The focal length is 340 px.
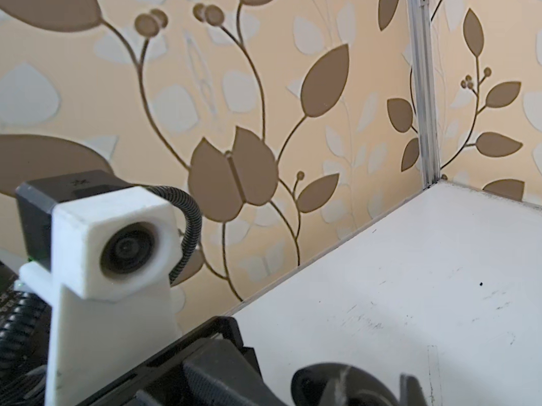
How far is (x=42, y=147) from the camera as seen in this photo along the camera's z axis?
519mm

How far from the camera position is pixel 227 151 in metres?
0.612

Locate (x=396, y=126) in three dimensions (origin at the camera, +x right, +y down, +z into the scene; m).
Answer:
(0.292, -0.168, 0.759)

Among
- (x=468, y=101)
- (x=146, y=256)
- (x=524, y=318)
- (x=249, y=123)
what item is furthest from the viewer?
(x=468, y=101)

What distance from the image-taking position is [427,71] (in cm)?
72.5

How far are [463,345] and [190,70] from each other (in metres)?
0.526

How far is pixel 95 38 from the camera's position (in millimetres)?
511

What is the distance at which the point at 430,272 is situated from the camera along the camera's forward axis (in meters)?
0.518

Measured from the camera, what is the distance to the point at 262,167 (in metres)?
0.646

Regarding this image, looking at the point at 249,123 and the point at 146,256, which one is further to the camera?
the point at 249,123

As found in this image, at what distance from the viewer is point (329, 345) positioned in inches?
18.65

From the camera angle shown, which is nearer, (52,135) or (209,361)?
(209,361)

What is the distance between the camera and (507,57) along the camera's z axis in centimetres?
55.5

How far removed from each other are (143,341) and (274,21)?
539 millimetres

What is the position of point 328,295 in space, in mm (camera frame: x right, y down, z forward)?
(96, 143, 561)

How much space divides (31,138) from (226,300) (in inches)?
13.91

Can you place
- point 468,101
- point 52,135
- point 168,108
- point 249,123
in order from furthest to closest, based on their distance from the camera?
point 468,101
point 249,123
point 168,108
point 52,135

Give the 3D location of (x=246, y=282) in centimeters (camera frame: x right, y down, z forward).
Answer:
(-3.7, 14.1, 69.0)

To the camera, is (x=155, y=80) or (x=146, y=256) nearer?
(x=146, y=256)

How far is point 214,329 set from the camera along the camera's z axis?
0.203 meters

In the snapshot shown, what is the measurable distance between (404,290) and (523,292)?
0.570ft

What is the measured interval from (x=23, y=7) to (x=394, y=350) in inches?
22.59

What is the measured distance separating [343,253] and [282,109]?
27.2 cm
